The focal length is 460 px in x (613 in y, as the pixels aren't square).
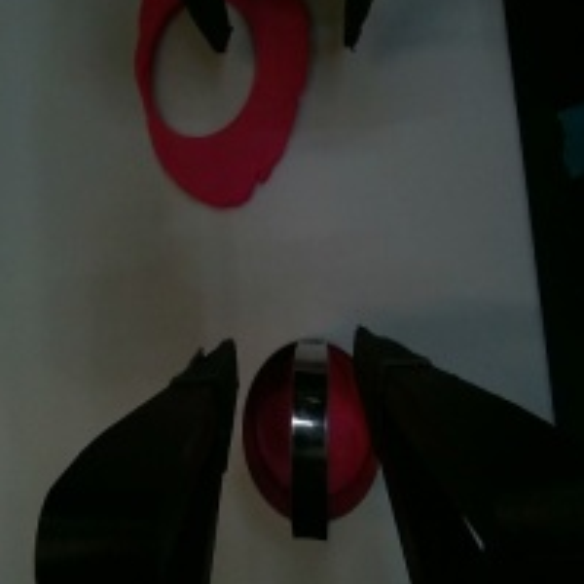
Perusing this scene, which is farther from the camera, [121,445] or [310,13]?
[310,13]

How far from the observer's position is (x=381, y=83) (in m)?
0.206

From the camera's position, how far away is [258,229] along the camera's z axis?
20.6 cm

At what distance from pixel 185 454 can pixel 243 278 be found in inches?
4.86

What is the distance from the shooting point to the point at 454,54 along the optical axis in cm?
20.5

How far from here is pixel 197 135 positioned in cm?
21.0

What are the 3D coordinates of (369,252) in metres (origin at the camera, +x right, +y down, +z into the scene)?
(0.034, -0.013, 0.202)

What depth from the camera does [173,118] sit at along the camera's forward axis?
0.211m

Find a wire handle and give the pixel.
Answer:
(305,439)

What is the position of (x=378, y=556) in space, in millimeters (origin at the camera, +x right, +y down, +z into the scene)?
(37, 84, 194)

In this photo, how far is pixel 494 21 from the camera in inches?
8.06

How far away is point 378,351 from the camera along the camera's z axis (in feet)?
0.413

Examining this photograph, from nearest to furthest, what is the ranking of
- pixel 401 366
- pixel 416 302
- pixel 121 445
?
1. pixel 121 445
2. pixel 401 366
3. pixel 416 302

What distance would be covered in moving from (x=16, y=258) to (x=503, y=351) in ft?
0.736

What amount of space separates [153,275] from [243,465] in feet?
0.250

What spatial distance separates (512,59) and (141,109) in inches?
6.56

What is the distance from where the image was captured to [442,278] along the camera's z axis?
0.654ft

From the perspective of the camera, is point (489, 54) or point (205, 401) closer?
point (205, 401)
